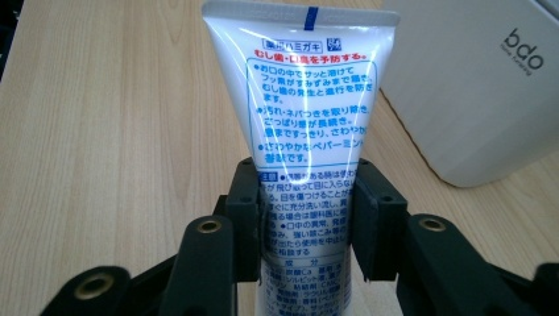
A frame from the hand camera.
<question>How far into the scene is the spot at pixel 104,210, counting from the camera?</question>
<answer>171 millimeters.</answer>
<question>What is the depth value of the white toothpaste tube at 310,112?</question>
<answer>Looks like 81 millimeters.</answer>
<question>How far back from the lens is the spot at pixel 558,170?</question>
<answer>212 millimeters, roughly.</answer>
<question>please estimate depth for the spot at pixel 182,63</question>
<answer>I'd estimate 233 millimeters.</answer>
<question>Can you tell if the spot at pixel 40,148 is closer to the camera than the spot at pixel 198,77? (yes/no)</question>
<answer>yes</answer>
